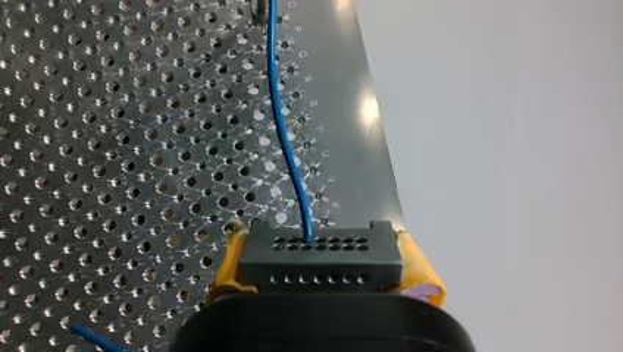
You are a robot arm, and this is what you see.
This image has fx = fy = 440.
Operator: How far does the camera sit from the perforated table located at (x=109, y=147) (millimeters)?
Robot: 320
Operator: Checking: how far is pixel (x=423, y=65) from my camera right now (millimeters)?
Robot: 355
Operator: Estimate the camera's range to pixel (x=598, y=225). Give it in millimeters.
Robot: 360
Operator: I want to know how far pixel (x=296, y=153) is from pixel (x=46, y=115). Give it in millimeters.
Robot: 182
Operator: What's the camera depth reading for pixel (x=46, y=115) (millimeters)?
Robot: 321
